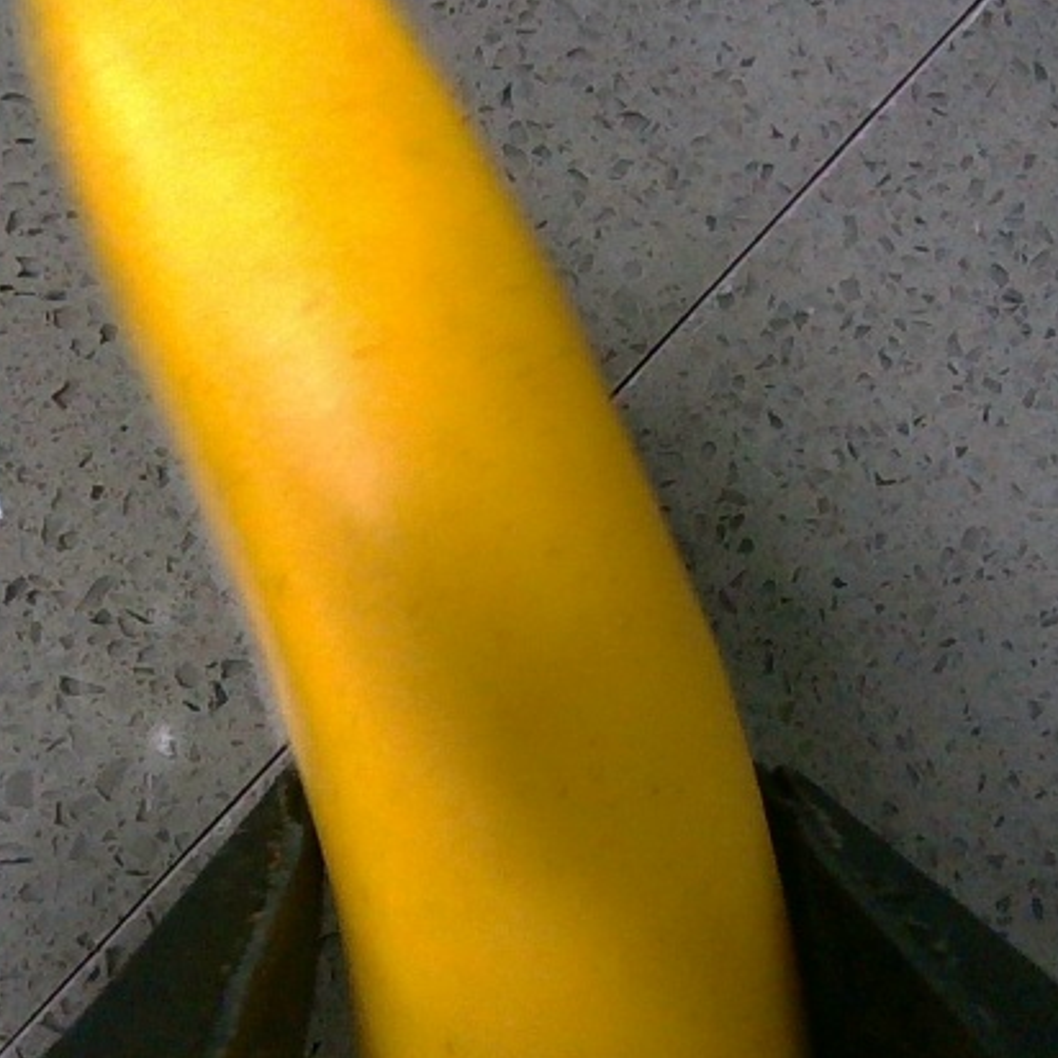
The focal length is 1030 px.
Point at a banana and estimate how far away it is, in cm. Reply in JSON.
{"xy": [440, 656], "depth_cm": 7.5}
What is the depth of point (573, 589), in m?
0.078
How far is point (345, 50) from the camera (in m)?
0.081
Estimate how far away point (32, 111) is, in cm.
12.3
